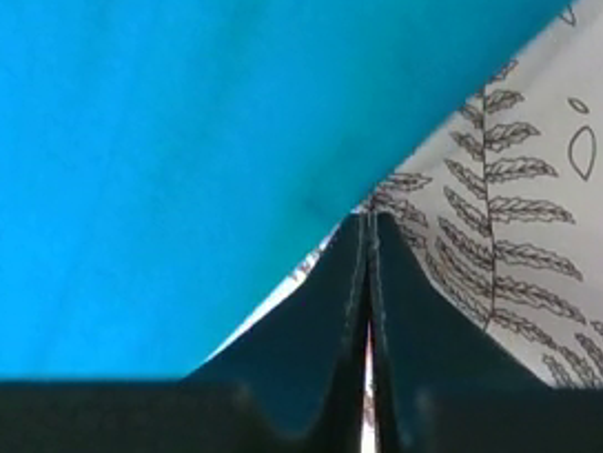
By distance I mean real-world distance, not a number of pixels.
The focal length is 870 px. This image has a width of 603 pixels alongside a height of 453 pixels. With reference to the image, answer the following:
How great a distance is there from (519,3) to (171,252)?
3.64 inches

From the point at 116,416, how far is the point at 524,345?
121mm

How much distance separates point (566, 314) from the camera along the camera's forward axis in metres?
0.14

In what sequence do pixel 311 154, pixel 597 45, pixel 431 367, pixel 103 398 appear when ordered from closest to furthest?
pixel 103 398 < pixel 431 367 < pixel 597 45 < pixel 311 154

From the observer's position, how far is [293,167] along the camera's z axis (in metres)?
0.15

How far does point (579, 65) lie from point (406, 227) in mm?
43

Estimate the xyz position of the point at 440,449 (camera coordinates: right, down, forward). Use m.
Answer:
(0.005, 0.008, 0.034)

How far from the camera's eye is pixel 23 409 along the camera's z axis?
3.6 cm

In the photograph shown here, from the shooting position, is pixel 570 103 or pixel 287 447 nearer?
pixel 287 447

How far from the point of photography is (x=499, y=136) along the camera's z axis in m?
0.13

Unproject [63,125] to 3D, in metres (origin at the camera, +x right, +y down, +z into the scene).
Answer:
(-0.048, -0.021, 0.180)

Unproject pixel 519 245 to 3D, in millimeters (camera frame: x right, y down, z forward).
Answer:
(35, 3, 139)

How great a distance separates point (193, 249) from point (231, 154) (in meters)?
0.03

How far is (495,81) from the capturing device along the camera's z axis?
0.13 m

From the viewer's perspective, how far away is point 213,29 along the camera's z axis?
148mm

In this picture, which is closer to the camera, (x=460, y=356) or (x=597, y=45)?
(x=460, y=356)

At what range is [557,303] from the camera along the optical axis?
5.50 inches

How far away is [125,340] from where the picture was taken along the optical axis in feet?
0.67

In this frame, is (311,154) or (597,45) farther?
(311,154)

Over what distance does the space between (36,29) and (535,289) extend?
10.7 cm

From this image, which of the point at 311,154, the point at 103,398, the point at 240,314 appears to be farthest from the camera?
the point at 240,314

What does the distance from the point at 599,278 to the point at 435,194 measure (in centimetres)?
2.9

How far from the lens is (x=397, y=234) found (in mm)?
133
